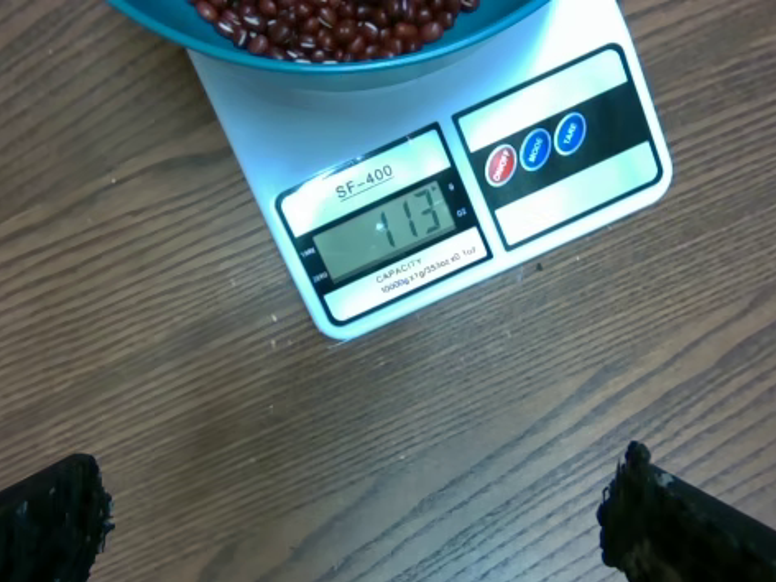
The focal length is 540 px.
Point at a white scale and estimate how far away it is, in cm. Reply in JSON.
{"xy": [428, 178], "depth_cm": 20.3}
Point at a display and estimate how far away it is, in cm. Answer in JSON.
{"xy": [410, 219], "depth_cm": 20.5}
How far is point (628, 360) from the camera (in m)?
0.23
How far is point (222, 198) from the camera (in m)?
0.22
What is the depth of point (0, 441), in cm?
22.7
